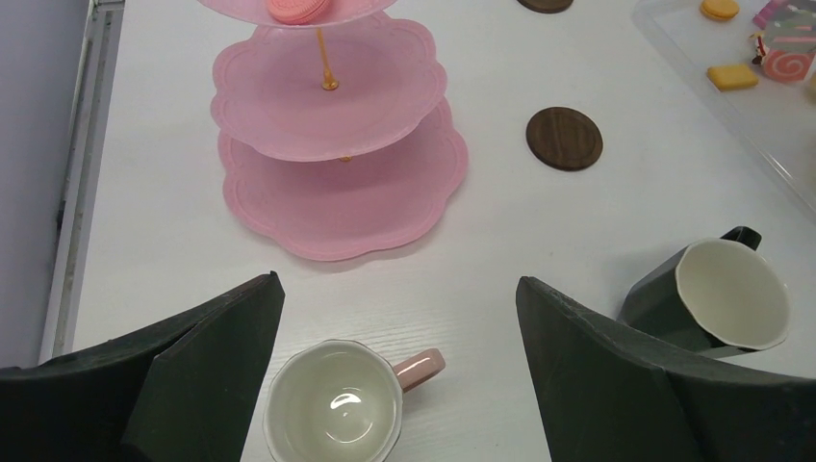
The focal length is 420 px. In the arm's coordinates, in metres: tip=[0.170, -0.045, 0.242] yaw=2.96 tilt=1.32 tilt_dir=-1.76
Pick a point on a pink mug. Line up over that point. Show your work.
Pink mug: at (332, 416)
Where the gripper would land: (398, 369)
Gap right in the picture ≈ -0.052 m
Gap up in the picture ≈ -0.040 m
Picture right, in the arm's axes = (cos(yaw), sin(yaw)) = (cos(2.96), sin(2.96)) = (-0.984, 0.181)
Picture up, in the arm's axes = (-sin(yaw), cos(yaw)) = (-0.181, -0.984)
Move = gap right × picture right + gap up × picture up = -0.052 × (-0.984, 0.181) + (-0.040) × (-0.181, -0.984) = (0.058, 0.030) m
Target = tip + move = (0.170, -0.045) + (0.058, 0.030) = (0.228, -0.015) m
Distance to move = √(0.058² + 0.030²) = 0.065 m
Lined up before the move (within 0.02 m)? 0.065 ≥ 0.02, so no
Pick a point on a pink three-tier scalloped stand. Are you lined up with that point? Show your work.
Pink three-tier scalloped stand: at (338, 209)
Where the gripper would land: (398, 369)
Gap right in the picture ≈ -0.065 m
Gap up in the picture ≈ 0.155 m
Picture right, in the arm's axes = (cos(yaw), sin(yaw)) = (cos(2.96), sin(2.96)) = (-0.984, 0.181)
Picture up, in the arm's axes = (-sin(yaw), cos(yaw)) = (-0.181, -0.984)
Move = gap right × picture right + gap up × picture up = -0.065 × (-0.984, 0.181) + 0.155 × (-0.181, -0.984) = (0.036, -0.164) m
Target = tip + move = (0.170, -0.045) + (0.036, -0.164) = (0.206, -0.209) m
Distance to move = √(0.036² + (-0.164)²) = 0.168 m
Lined up (within 0.02 m)? 0.168 ≥ 0.02, so no
